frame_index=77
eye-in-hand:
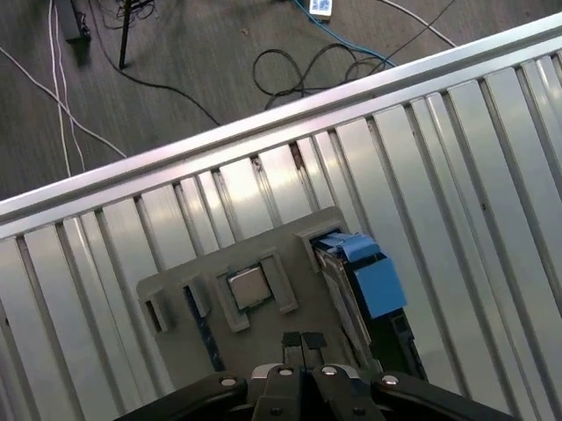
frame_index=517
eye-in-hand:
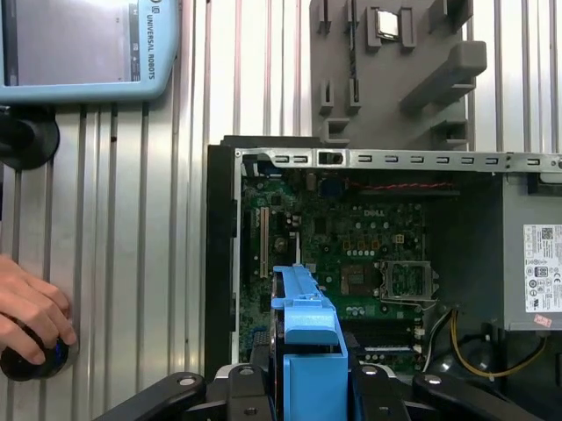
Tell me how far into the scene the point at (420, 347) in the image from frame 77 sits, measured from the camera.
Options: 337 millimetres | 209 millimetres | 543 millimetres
337 millimetres
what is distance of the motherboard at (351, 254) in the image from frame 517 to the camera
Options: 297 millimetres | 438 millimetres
438 millimetres
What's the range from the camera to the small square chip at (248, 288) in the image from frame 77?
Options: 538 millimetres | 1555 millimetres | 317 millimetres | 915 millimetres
317 millimetres
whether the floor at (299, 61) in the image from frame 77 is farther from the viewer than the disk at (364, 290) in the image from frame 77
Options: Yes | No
Yes
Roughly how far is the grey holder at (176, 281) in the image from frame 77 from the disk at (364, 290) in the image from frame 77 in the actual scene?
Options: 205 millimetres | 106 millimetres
205 millimetres
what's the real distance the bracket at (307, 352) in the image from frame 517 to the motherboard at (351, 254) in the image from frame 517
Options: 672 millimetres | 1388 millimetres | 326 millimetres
326 millimetres
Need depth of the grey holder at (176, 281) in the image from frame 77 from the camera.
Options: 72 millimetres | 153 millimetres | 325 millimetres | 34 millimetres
325 millimetres
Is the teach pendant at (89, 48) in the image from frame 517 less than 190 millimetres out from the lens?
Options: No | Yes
No
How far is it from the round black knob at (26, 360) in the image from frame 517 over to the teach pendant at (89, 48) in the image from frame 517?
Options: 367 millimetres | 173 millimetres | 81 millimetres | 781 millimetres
367 millimetres
